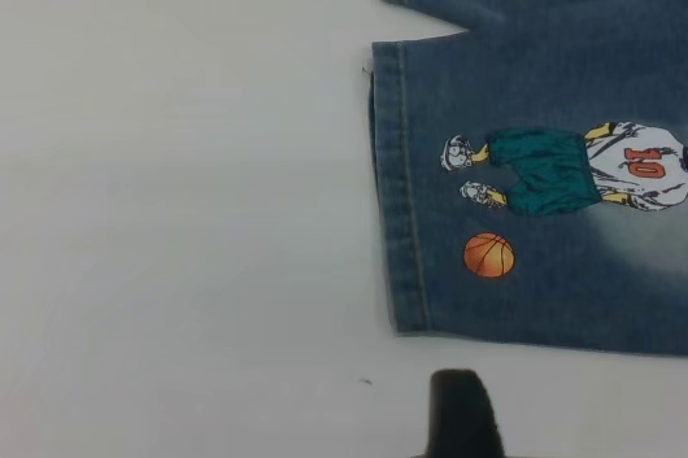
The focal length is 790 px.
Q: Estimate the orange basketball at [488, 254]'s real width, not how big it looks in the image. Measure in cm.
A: My estimate is 2.7 centimeters.
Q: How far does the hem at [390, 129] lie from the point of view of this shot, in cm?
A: Depth: 48.3 centimeters.
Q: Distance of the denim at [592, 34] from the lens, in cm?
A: Depth: 48.2 centimeters.
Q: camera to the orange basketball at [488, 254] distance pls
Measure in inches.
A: 17.1 inches, roughly.
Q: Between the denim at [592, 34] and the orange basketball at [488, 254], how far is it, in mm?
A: Close to 157 millimeters.
